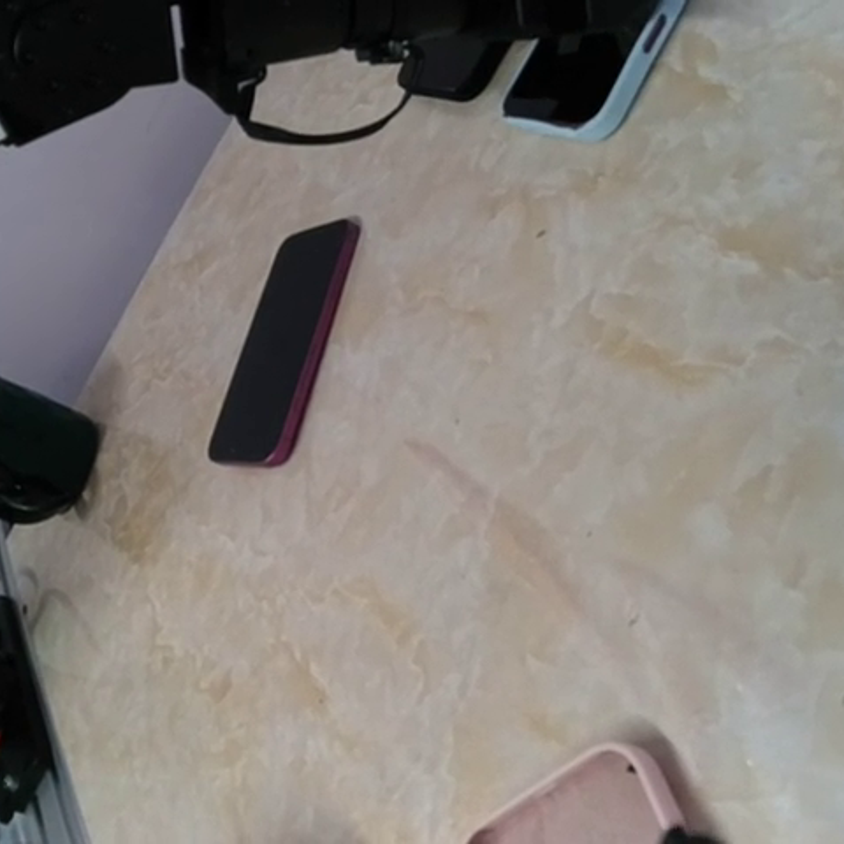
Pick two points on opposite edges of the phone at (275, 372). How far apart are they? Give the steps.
True size ~ 14.6 cm
Edge pixels: (245, 465), (325, 225)
Apparent size = sqrt((325 - 245)**2 + (465 - 225)**2) = 253 px
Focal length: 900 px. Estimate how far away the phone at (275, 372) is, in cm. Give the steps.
Distance = focal length * true size / apparent size = 900 * 14.6 / 253 = 51.9 cm
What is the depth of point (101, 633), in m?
0.557
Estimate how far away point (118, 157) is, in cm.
72.3
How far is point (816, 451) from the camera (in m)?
0.247
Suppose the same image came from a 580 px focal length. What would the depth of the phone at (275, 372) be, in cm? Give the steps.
Distance = focal length * true size / apparent size = 580 * 14.6 / 253 = 33.5 cm
